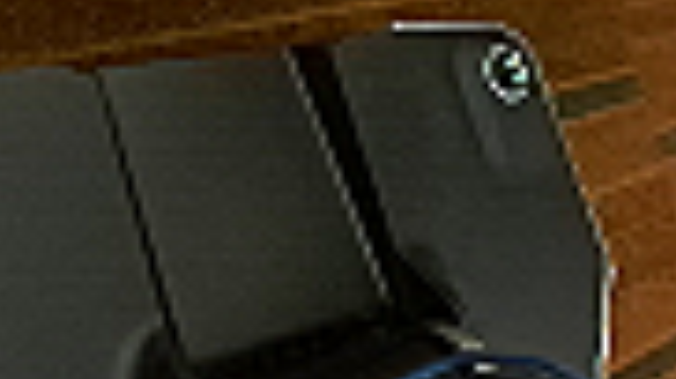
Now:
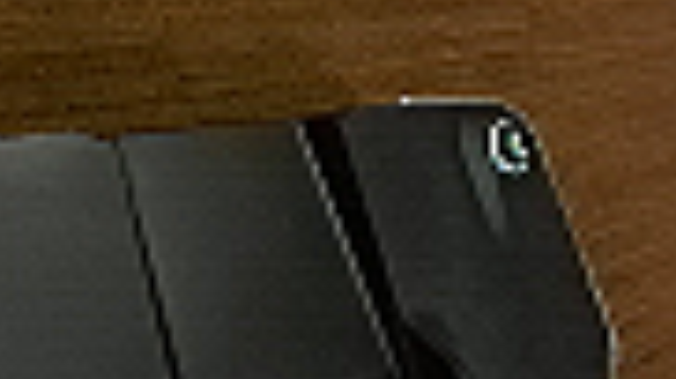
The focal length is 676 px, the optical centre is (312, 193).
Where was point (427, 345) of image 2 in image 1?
[420, 278]
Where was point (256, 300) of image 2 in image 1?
[248, 236]
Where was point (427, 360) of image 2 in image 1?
[420, 291]
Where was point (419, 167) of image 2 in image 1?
[414, 96]
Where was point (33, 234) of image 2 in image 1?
[16, 172]
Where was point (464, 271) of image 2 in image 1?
[459, 202]
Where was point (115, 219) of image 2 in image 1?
[100, 156]
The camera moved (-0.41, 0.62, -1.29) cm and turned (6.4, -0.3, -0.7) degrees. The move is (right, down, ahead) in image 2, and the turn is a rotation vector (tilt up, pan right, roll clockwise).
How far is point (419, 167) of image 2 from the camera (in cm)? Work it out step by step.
In image 1: (414, 96)
Lens distortion: small
With the camera's turn undone = (414, 96) rotated by (-6.4, 0.3, 0.7) degrees = (417, 173)
Disparity in y = 173 − 167 = 6 px, too small to triangulate
Depth ≈ 61.0 cm
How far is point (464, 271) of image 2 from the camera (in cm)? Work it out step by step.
In image 1: (459, 202)
Lens distortion: small
With the camera's turn undone = (459, 202) rotated by (-6.4, 0.3, 0.7) degrees = (463, 280)
Disparity in y = 280 − 271 = 9 px, too small to triangulate
Depth ≈ 59.4 cm
